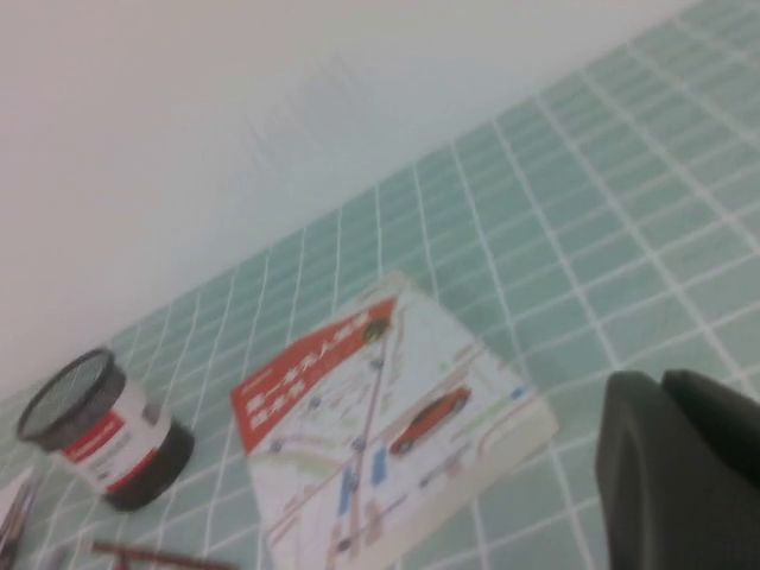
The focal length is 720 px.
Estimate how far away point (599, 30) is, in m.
0.747
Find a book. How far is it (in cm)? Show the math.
Position in the image: (386, 416)
Edge pixels: (261, 515), (482, 344)
Size in the image = sqrt((482 - 261)**2 + (515 - 344)**2) = 279 px
True size ~ 17.9 cm
Depth = focal length * true size / size in the image = 720 * 17.9 / 279 = 46.2 cm
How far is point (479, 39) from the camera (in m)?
0.755
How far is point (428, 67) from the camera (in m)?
0.770
